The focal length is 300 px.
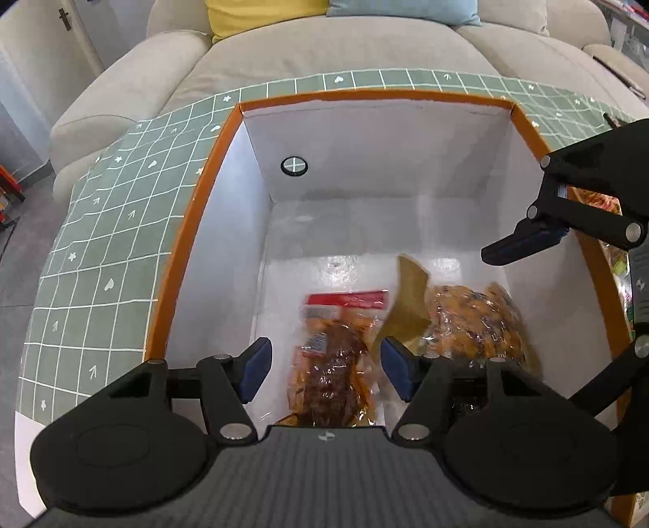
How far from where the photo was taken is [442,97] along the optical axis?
0.598 ft

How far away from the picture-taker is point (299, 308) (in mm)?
236

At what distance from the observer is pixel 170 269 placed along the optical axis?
12.6 cm

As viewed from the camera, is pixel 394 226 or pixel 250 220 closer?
pixel 250 220

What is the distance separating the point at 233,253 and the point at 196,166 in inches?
8.67

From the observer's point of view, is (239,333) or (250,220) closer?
(239,333)

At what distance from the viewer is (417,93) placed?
0.183 meters

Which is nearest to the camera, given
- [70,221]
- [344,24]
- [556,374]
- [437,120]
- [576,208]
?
[576,208]

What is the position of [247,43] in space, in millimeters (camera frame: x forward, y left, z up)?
(585, 197, 571)

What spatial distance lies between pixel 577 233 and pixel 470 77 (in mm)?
455

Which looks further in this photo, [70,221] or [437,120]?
[70,221]

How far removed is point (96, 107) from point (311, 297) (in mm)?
647

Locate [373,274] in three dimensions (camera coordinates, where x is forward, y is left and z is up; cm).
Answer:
(24.6, -3.9, -0.3)

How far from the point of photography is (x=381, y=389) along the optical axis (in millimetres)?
190

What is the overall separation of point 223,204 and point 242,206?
3.2 centimetres

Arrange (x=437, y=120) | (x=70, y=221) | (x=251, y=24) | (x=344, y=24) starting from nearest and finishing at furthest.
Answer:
(x=437, y=120) < (x=70, y=221) < (x=344, y=24) < (x=251, y=24)

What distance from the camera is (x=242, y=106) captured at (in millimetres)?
195

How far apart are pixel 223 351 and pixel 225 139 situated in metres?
0.137

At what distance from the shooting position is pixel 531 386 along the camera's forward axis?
6.9 cm

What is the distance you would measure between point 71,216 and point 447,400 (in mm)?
533

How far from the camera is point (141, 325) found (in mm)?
243

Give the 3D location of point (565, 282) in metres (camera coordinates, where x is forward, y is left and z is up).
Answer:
(0.142, -0.146, -0.007)

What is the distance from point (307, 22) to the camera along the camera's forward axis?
24.34 inches
